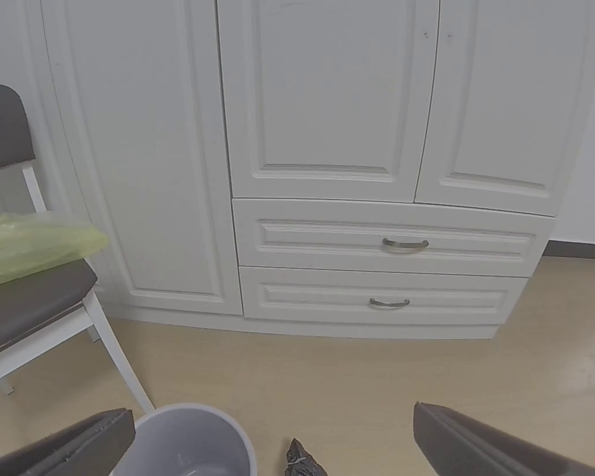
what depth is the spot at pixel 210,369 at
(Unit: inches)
approx. 30.2 inches
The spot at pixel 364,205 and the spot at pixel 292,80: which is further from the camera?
the spot at pixel 364,205
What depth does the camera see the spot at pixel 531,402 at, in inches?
approx. 26.0 inches
